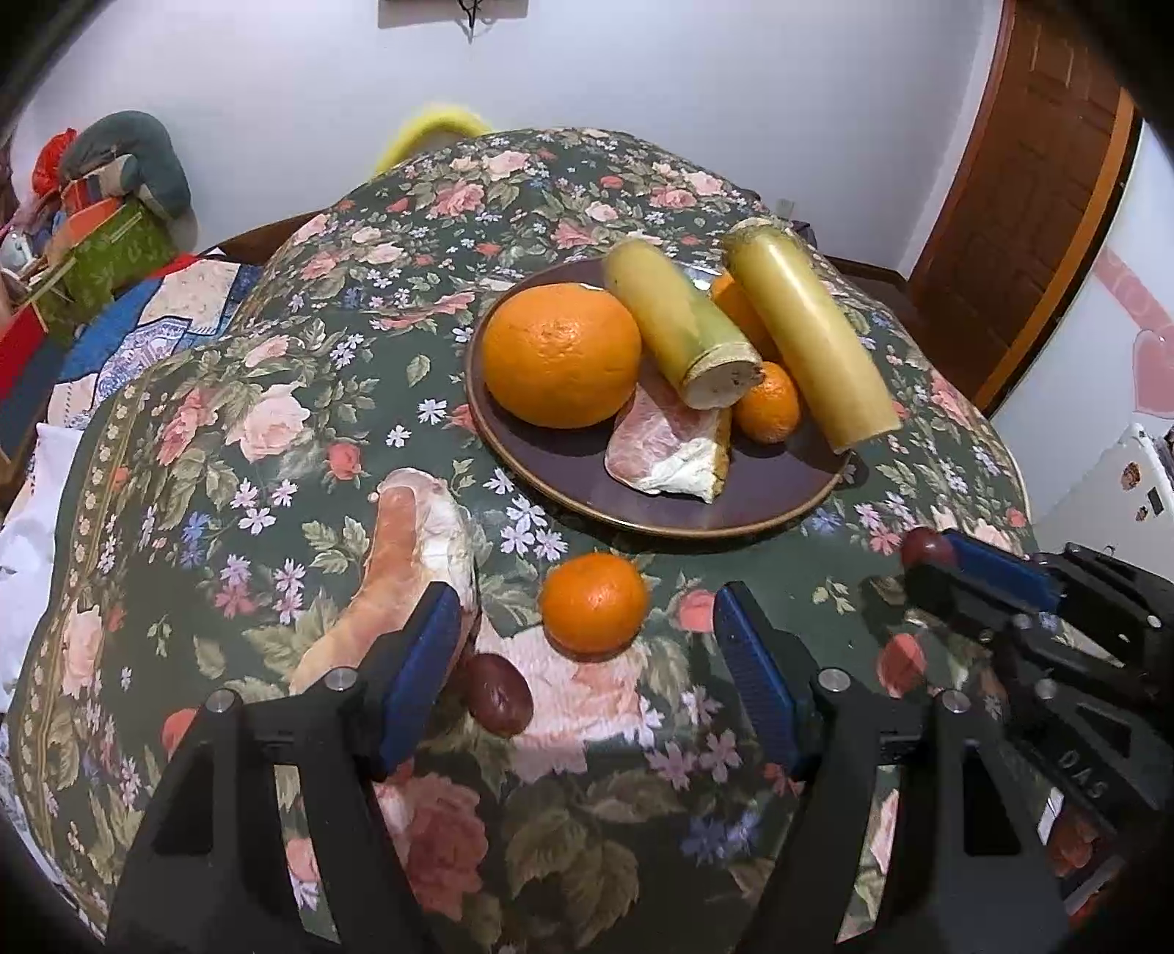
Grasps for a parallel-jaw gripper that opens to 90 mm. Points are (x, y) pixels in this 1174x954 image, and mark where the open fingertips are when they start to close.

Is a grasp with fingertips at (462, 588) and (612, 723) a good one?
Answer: No

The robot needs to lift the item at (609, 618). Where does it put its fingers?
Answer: [[512, 579], [660, 651]]

